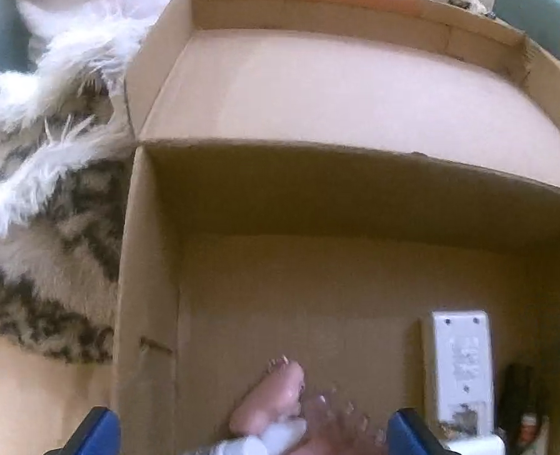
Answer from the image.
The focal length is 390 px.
1. Pixel (552, 230) — depth in inches?
That's 8.7 in.
2. Pixel (174, 313) — depth in inches?
That's 8.6 in.
3. Pixel (239, 52) — depth in inches?
That's 9.3 in.
4. Pixel (544, 273) — depth in inches?
That's 9.9 in.
5. Pixel (355, 366) — depth in inches?
That's 8.9 in.
